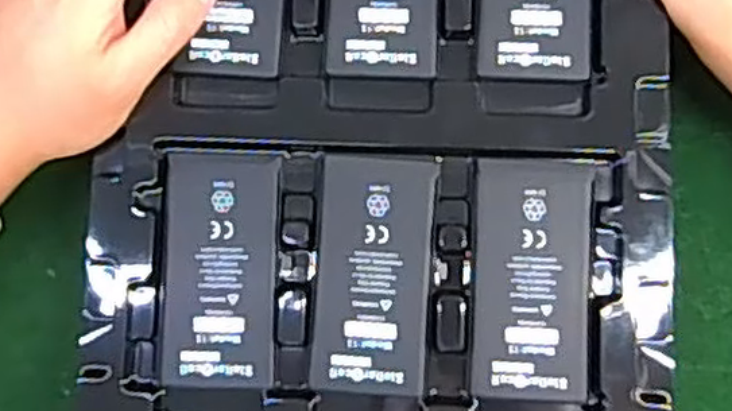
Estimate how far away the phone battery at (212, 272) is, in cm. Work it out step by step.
Edges: (223, 152), (214, 389)
Real span ≈ 9.0 cm
Span in pixels = sqrt((223 - 214)^2 + (389 - 152)^2) = 237 px
Focal length ≈ 920 px
Depth = focal length * real span / span in pixels = 920 * 9.0 / 237 = 34.9 cm
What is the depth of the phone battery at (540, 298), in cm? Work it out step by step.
Edges: (535, 161), (529, 401)
Real span ≈ 8.9 cm
Span in pixels = sqrt((535 - 529)^2 + (401 - 161)^2) = 240 px
Depth = focal length * real span / span in pixels = 920 * 8.9 / 240 = 34.1 cm
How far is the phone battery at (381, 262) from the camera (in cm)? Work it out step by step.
Edges: (381, 157), (365, 395)
Real span ≈ 9.0 cm
Span in pixels = sqrt((381 - 365)^2 + (395 - 157)^2) = 239 px
Depth = focal length * real span / span in pixels = 920 * 9.0 / 239 = 34.6 cm
